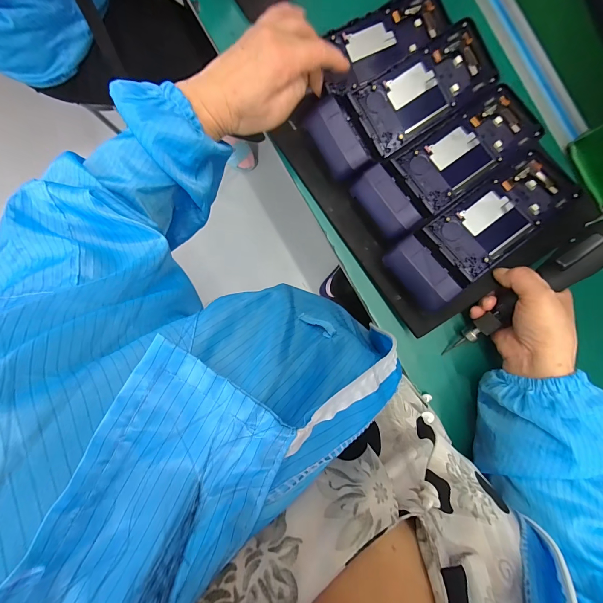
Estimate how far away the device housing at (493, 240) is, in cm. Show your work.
Edges: (409, 295), (568, 178)
Real span ~ 21.1 cm
Span in the image = sqrt((568 - 409)**2 + (295 - 178)**2) = 197 px
Focal length ~ 300 px
Distance from the camera = focal length * real span / span in the image = 300 * 21.1 / 197 = 32.1 cm
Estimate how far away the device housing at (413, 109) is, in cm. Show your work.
Edges: (317, 149), (489, 54)
Real span ~ 21.7 cm
Span in the image = sqrt((489 - 317)**2 + (149 - 54)**2) = 196 px
Distance from the camera = focal length * real span / span in the image = 300 * 21.7 / 196 = 33.2 cm
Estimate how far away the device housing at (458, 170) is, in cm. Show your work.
Edges: (367, 214), (528, 110)
Real span ~ 21.3 cm
Span in the image = sqrt((528 - 367)**2 + (214 - 110)**2) = 192 px
Distance from the camera = focal length * real span / span in the image = 300 * 21.3 / 192 = 33.3 cm
